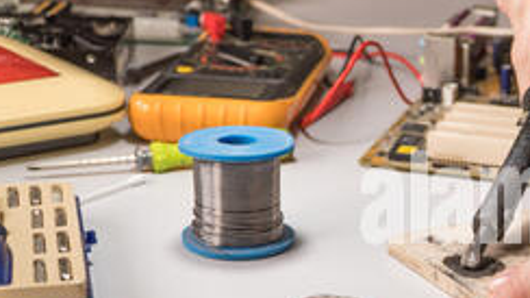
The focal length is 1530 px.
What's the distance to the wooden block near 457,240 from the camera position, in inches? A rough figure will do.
~29 inches
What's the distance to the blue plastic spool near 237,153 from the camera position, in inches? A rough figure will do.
~28 inches
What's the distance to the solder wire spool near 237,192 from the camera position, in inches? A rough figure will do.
~28 inches
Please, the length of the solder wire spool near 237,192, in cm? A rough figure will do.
~6 centimetres
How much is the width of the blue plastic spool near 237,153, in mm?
~52 millimetres
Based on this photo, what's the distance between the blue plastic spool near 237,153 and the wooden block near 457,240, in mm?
~112 millimetres
